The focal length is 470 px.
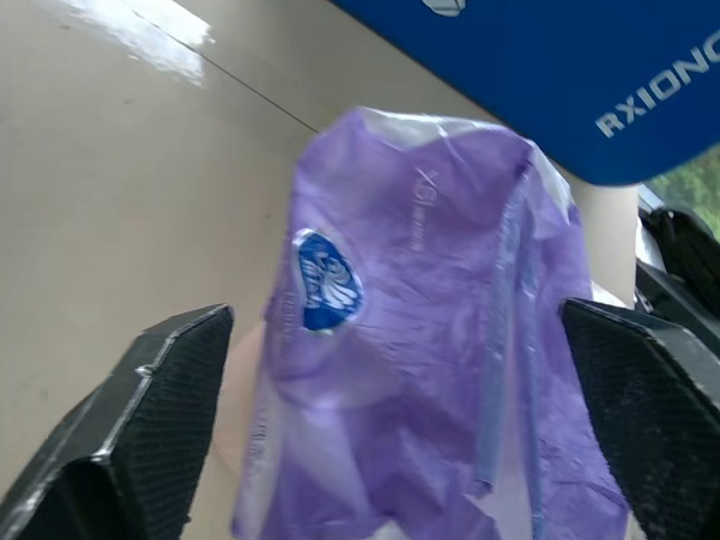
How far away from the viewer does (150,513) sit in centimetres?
6.5

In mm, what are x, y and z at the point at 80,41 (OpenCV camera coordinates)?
(-146, -120, 241)

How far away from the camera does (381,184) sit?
11.5 centimetres

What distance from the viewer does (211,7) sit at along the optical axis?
0.939 ft

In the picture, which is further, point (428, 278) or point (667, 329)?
point (428, 278)

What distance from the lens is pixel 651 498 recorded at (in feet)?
0.24

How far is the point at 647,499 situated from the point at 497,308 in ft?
0.15

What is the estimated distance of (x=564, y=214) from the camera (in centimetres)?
12.4

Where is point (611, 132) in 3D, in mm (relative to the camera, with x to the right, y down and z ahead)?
(189, -104, 356)

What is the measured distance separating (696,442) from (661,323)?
2.2 cm

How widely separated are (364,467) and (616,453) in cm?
5.0

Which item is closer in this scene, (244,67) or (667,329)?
(667,329)

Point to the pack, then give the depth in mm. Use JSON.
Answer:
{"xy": [427, 339], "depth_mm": 115}

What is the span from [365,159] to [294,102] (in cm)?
20.0

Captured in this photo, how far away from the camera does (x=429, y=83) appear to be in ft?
1.16

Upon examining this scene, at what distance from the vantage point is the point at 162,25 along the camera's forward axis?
269 millimetres

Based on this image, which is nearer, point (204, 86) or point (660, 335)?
point (660, 335)

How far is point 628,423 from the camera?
7.9 cm
